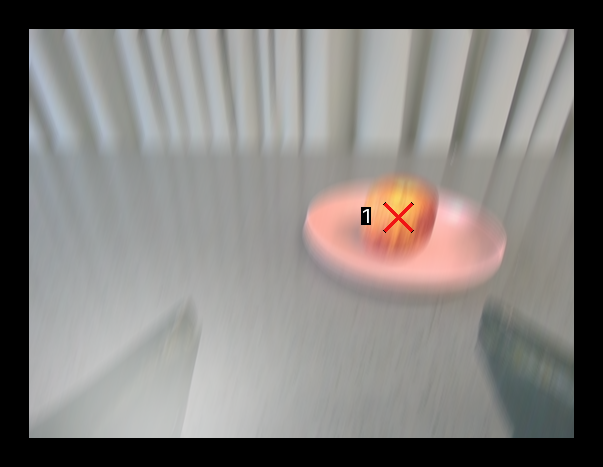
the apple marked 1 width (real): 7 cm
